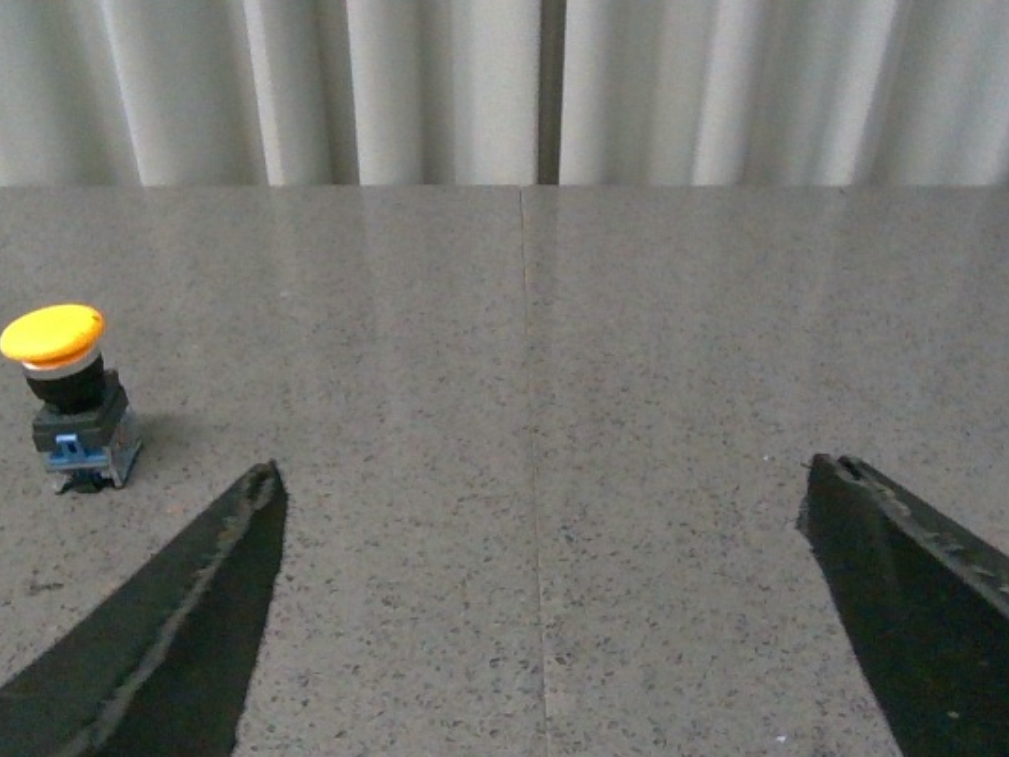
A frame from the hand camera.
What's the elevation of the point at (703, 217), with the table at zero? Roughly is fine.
roughly 0 cm
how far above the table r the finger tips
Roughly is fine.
roughly 16 cm
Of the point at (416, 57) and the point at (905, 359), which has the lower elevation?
the point at (905, 359)
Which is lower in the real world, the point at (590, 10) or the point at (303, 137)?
the point at (303, 137)
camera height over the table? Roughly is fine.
roughly 23 cm
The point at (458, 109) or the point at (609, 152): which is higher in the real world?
the point at (458, 109)
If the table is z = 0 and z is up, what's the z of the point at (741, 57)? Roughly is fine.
roughly 10 cm
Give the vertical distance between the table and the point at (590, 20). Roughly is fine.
roughly 13 cm
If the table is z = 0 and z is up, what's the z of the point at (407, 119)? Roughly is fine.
roughly 5 cm
